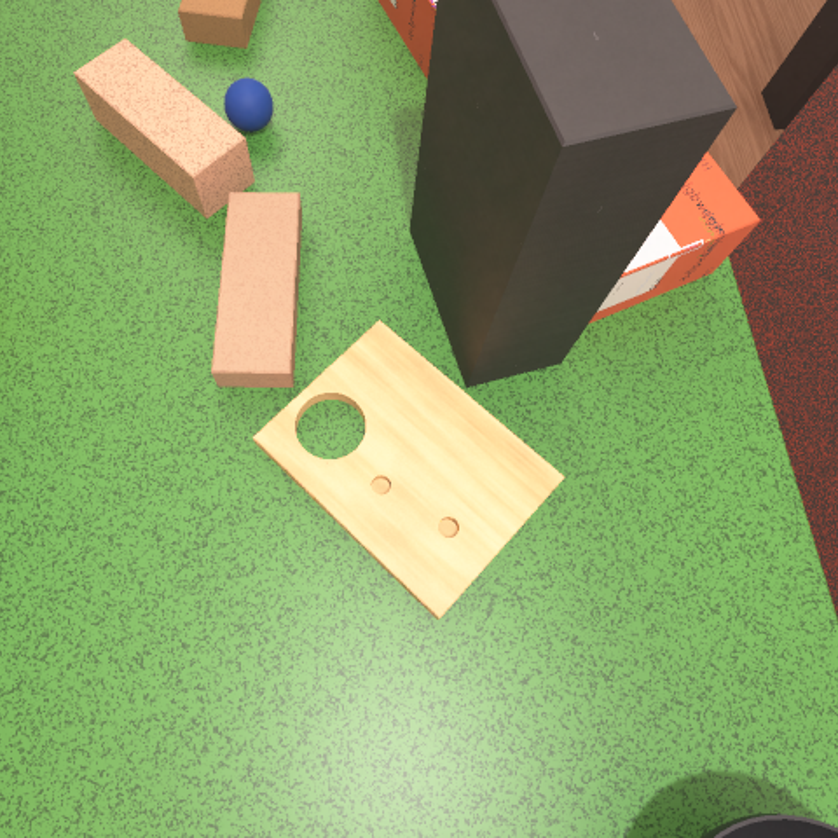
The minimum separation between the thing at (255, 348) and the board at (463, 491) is 0.007 m.
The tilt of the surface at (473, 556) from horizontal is 0°.
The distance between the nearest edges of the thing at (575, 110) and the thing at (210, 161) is 0.087 m.
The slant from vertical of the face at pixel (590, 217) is 0°.
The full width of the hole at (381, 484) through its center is 0.009 m.
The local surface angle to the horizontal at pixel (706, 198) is 0°.
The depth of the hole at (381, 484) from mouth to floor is 0.006 m.
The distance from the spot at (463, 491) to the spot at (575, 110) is 0.160 m.
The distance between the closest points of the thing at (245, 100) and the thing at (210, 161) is 0.013 m.
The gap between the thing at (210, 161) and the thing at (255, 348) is 0.007 m.
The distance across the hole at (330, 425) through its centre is 0.032 m.
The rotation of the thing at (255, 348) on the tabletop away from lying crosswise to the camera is 89°.
